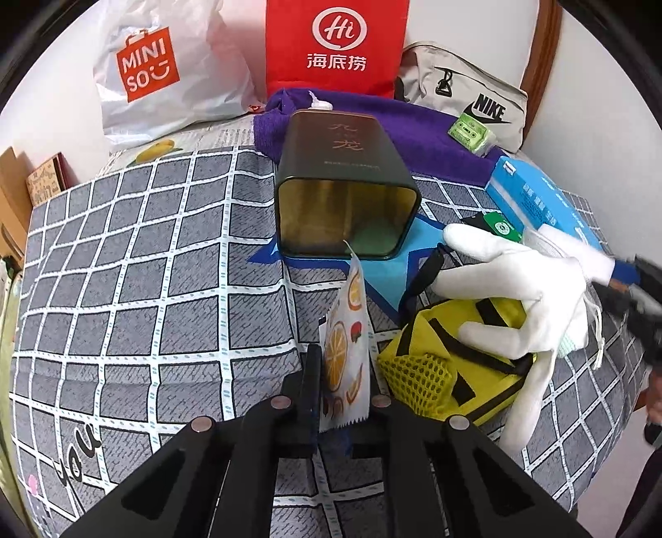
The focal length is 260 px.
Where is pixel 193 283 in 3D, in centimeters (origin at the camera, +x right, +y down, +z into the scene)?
(-8.2, -0.2, 14.2)

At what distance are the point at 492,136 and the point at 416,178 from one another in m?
0.20

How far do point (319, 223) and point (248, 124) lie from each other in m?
0.27

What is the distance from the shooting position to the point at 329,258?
16.8 centimetres

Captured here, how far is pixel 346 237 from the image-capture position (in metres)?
0.15

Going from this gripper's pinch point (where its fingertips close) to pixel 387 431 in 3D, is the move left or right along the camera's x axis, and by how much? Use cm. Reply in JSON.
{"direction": "right", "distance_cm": 1.7}

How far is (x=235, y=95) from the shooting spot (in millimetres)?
280

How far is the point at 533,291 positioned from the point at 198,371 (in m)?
0.18

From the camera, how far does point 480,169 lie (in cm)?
23.6

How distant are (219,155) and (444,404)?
0.27 m

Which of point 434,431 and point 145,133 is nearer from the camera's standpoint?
point 434,431

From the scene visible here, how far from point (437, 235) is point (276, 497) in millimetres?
207

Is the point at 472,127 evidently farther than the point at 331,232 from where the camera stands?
Yes

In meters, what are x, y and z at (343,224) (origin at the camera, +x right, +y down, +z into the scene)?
(0.010, -0.037, 0.145)

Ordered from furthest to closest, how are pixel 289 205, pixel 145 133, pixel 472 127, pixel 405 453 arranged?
1. pixel 472 127
2. pixel 145 133
3. pixel 289 205
4. pixel 405 453

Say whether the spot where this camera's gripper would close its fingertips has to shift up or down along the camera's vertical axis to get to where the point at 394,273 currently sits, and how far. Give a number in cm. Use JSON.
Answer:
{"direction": "up", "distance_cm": 4.4}

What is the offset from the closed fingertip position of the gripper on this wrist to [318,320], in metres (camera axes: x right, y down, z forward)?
(-0.004, -0.017, 0.009)

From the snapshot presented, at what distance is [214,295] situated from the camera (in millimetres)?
139

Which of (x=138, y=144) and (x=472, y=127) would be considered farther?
(x=472, y=127)

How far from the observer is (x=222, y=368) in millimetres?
116

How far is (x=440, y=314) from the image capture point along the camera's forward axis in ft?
0.45

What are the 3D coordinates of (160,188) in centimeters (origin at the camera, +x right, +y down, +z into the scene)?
(-15.4, -9.1, 18.6)

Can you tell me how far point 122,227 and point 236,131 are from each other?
204mm

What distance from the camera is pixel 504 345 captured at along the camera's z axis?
10.8 centimetres

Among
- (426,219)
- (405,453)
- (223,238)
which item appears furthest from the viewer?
(426,219)

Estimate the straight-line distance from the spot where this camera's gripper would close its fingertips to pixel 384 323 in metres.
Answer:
0.04

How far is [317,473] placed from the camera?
0.09 metres
